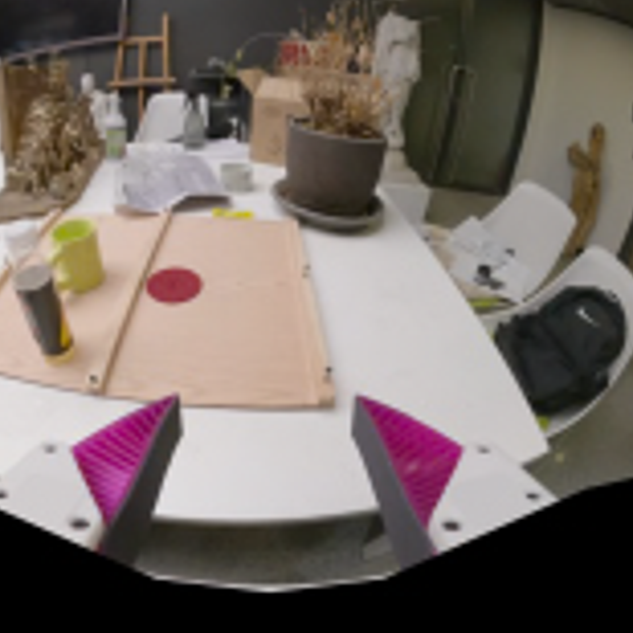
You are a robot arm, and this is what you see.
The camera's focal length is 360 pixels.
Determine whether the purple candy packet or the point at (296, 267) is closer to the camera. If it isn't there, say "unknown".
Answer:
unknown
How far is it from the yellow-green cup at (75, 247) over to the point at (528, 226) (cm)? Round it. If it isn't there, say "unknown".
Answer:
Best guess: 151cm.
Of the two, the tan board at (202, 312) and the point at (161, 410), which one is farther back? If it isn't there, say "unknown".
Answer:
The tan board at (202, 312) is further away.
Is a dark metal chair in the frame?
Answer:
No.
How far is it from the point at (42, 79) over to the point at (451, 59) (cm)? Round it.
Answer:
I get 323cm.
